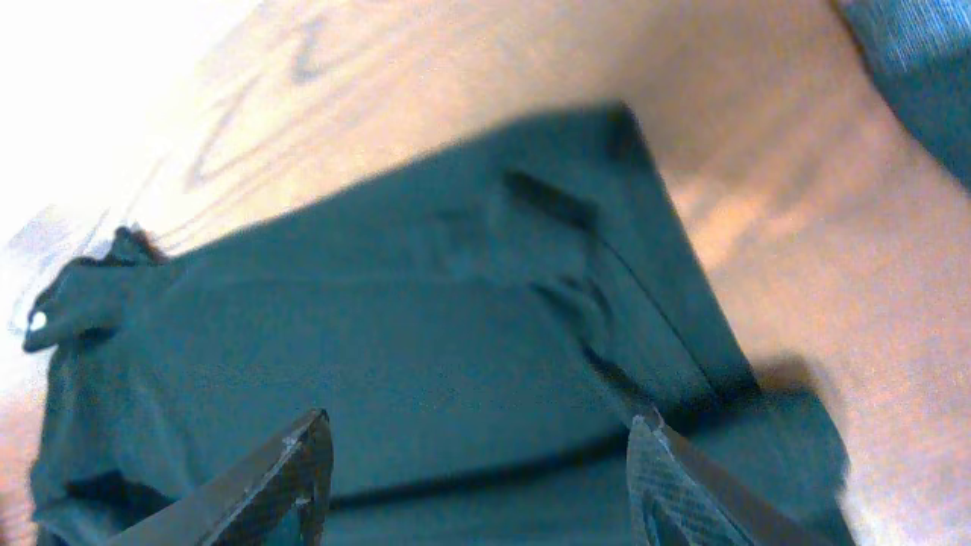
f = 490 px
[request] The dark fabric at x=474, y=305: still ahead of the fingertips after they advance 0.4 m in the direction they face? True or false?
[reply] False
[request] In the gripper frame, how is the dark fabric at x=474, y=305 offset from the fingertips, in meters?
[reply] In gripper coordinates, the offset from the fingertips to the dark fabric at x=474, y=305 is 0.005 m to the left, 0.065 m down and 0.178 m forward.
